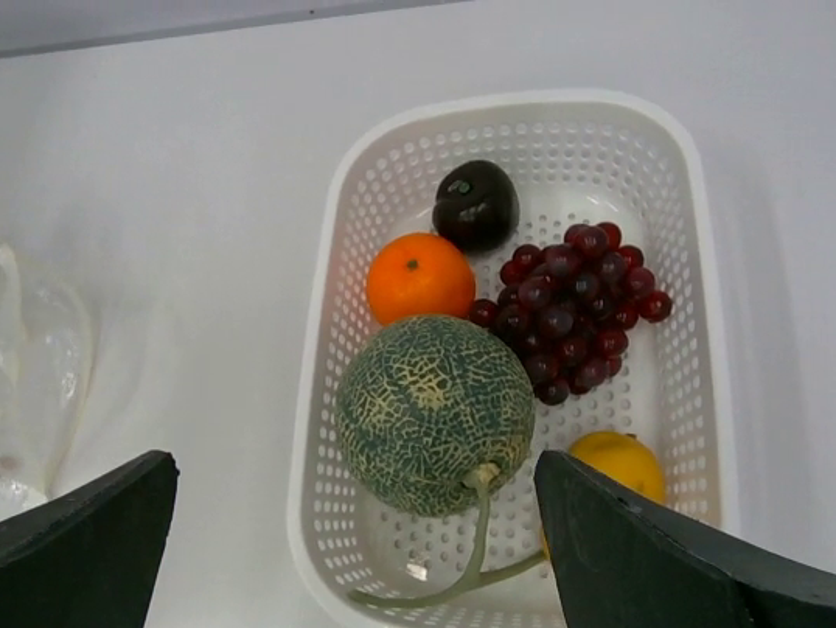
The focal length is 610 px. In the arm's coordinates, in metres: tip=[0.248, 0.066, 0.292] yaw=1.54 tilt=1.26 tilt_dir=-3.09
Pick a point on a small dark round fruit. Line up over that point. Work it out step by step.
Small dark round fruit: at (654, 307)
Where the gripper would land: (464, 561)
Offset right in the image ≈ 0.131 m
Offset up in the image ≈ 0.146 m
Image right, in the arm's axes = (cos(yaw), sin(yaw)) = (cos(1.54), sin(1.54)) = (0.031, 1.000)
Image up, in the arm's axes = (-sin(yaw), cos(yaw)) = (-1.000, 0.031)
Move = offset right * image right + offset up * image up = 0.131 * (0.031, 1.000) + 0.146 * (-1.000, 0.031) = (-0.142, 0.136) m
Goal = tip + move = (0.248, 0.066) + (-0.142, 0.136) = (0.106, 0.202) m
Length of the move = sqrt((-0.142)^2 + 0.136^2) = 0.197 m
Lined up before the move (within 0.02 m)? 0.197 >= 0.02, so no
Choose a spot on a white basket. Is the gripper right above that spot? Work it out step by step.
White basket: at (592, 156)
Where the gripper would land: (464, 561)
Offset right in the image ≈ 0.111 m
Offset up in the image ≈ 0.273 m
Image right, in the arm's axes = (cos(yaw), sin(yaw)) = (cos(1.54), sin(1.54)) = (0.031, 1.000)
Image up, in the arm's axes = (-sin(yaw), cos(yaw)) = (-1.000, 0.031)
Move = offset right * image right + offset up * image up = 0.111 * (0.031, 1.000) + 0.273 * (-1.000, 0.031) = (-0.270, 0.119) m
Goal = tip + move = (0.248, 0.066) + (-0.270, 0.119) = (-0.022, 0.185) m
Length of the move = sqrt((-0.270)^2 + 0.119^2) = 0.295 m
Lined up (within 0.02 m)? 0.295 >= 0.02, so no
